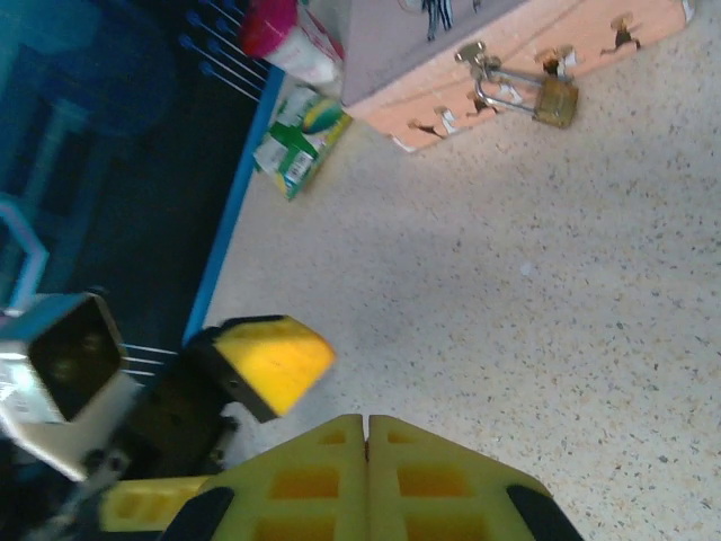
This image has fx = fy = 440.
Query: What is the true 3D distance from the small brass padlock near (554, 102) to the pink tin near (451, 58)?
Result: Somewhere around 8.1 centimetres.
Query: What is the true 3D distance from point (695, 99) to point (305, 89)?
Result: Somewhere around 43.0 centimetres.
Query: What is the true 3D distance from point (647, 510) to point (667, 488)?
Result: Somewhere around 1.6 centimetres.
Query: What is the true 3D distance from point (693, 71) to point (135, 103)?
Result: Somewhere around 62.8 centimetres.
